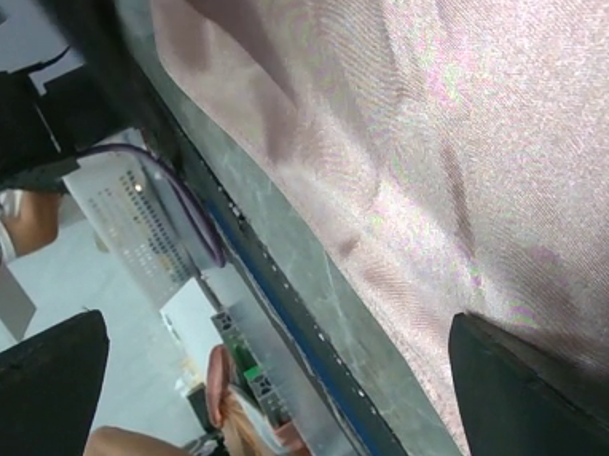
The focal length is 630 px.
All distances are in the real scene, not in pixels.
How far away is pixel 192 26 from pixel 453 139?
134mm

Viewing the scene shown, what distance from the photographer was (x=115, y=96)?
0.177 metres

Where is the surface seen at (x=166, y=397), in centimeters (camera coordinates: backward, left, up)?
(-267.6, 59.6, -73.4)

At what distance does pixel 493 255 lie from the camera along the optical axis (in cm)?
12.3

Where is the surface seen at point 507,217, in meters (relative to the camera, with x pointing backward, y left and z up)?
(-0.112, -0.036, 0.002)

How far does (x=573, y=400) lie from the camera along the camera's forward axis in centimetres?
9.1

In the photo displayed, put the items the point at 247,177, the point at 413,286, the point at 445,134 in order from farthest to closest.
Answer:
the point at 247,177 → the point at 413,286 → the point at 445,134

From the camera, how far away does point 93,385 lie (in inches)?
5.56

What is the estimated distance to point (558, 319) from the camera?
4.40 inches

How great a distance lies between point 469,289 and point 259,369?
81.5cm

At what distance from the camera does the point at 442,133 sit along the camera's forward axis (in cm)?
11.8

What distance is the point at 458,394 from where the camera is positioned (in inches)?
5.80

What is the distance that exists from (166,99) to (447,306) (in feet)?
1.062

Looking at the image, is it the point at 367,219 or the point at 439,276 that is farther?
the point at 367,219

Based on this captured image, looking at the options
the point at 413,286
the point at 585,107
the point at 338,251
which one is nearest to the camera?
the point at 585,107

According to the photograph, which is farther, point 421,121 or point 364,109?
point 364,109

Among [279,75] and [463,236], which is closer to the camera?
[463,236]

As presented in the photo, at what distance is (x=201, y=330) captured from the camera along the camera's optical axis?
1081 mm

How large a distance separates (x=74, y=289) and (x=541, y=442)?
10.347 feet

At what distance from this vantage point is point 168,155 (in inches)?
18.97

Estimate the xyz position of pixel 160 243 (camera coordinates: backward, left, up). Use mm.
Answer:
(-1046, 241, -26)

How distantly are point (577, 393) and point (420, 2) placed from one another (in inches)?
2.62

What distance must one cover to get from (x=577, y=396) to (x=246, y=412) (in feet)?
3.239
